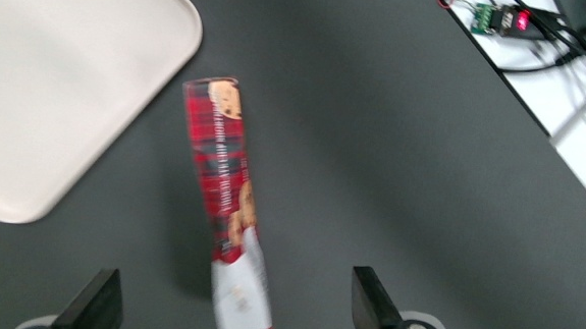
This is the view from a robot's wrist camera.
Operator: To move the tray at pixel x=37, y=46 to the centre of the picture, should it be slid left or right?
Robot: right
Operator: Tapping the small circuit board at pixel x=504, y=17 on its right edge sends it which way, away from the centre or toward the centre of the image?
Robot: toward the centre
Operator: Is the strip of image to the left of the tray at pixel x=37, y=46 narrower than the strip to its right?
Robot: yes
